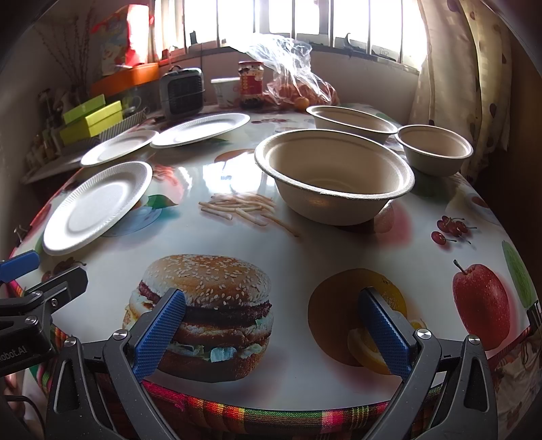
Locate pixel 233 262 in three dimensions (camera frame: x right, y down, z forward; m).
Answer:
(-0.024, 0.021, 0.136)

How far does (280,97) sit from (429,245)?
1.585ft

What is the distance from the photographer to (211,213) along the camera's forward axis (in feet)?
0.565

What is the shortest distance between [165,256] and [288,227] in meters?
0.095

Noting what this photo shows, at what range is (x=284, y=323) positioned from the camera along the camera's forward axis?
0.106 metres

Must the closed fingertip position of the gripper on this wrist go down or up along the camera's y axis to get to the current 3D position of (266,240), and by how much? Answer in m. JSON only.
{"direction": "up", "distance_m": 0.029}

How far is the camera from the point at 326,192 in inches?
4.40

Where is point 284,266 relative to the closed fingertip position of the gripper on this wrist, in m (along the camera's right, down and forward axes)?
(0.008, -0.013, 0.004)

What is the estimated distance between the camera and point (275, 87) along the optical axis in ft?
1.536

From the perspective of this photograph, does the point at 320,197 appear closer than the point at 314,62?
Yes

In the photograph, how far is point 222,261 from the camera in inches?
5.37

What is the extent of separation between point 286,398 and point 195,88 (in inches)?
23.28

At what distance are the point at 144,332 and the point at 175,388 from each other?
41 mm

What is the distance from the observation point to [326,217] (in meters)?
0.142

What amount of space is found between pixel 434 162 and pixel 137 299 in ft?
1.091

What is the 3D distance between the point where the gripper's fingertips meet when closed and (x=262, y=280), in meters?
0.009

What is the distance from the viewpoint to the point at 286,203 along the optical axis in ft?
0.545

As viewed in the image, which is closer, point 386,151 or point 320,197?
point 320,197

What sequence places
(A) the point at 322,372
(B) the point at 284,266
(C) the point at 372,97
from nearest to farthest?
(A) the point at 322,372, (B) the point at 284,266, (C) the point at 372,97

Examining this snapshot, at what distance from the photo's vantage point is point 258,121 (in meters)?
0.374

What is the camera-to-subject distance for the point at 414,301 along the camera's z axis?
0.108m

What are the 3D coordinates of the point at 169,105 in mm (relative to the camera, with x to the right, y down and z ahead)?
(-248, -310, 405)

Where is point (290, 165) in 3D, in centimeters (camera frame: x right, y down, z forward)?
(1.9, -6.2, 19.2)

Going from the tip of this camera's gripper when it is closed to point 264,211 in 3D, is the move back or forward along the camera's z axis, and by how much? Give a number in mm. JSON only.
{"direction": "forward", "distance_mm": 44}

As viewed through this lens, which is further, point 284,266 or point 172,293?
point 284,266

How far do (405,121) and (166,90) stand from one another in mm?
834

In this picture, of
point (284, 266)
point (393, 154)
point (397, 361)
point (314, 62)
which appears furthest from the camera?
point (314, 62)
